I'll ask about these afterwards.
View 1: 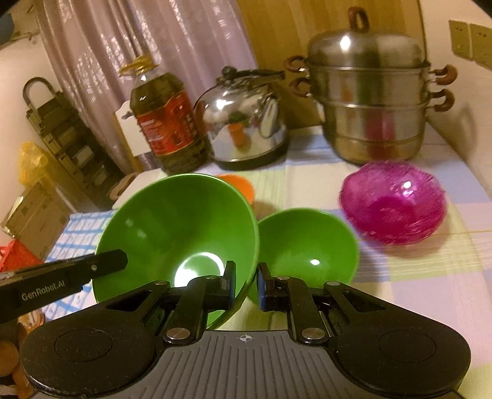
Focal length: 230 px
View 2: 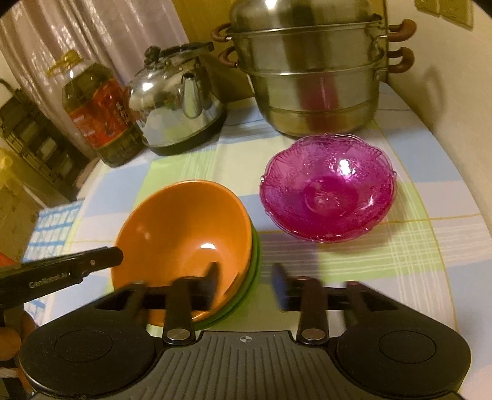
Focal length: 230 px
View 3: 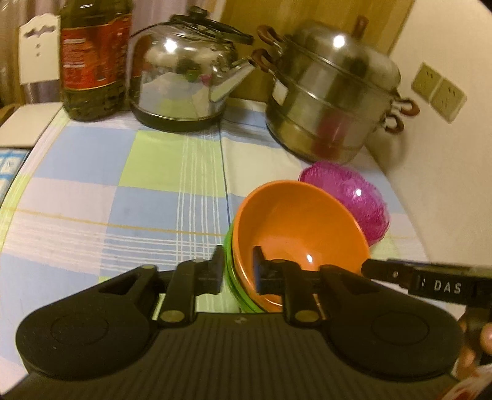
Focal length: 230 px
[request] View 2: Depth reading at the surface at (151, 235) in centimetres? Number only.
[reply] 20.4
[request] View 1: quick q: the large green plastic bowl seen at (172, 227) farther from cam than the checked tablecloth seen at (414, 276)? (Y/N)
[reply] N
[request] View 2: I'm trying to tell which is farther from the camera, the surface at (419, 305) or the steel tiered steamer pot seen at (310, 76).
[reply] steel tiered steamer pot seen at (310, 76)
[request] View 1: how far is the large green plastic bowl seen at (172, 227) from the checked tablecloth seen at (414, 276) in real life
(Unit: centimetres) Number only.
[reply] 32.7
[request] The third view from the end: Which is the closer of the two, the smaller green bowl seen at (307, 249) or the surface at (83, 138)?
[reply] smaller green bowl seen at (307, 249)
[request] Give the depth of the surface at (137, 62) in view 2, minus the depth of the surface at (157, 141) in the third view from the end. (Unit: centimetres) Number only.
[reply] 64.6
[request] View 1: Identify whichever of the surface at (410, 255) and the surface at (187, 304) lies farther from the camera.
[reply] surface at (410, 255)
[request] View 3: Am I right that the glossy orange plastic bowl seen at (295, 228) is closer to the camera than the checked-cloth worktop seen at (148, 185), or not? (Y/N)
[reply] Y
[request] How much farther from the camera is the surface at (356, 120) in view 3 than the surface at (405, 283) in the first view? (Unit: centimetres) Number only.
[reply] 13.8
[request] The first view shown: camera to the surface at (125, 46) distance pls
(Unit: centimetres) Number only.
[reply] 118.5
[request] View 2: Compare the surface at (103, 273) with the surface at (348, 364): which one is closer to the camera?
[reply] surface at (348, 364)
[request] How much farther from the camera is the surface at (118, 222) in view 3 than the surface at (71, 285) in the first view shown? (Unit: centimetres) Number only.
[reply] 18.1
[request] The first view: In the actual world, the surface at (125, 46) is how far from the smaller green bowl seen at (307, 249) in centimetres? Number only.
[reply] 182.7
